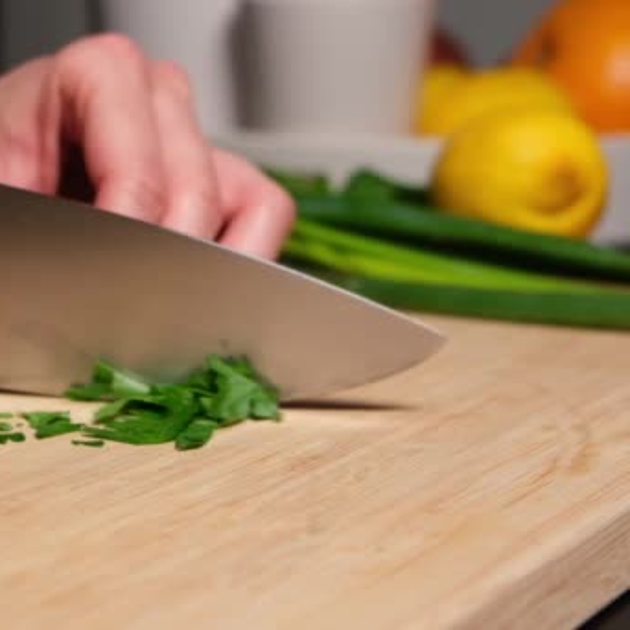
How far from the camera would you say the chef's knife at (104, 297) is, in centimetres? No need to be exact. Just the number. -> 56
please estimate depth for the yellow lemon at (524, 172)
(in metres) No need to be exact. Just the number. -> 0.75
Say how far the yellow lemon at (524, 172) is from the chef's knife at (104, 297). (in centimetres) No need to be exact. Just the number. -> 24
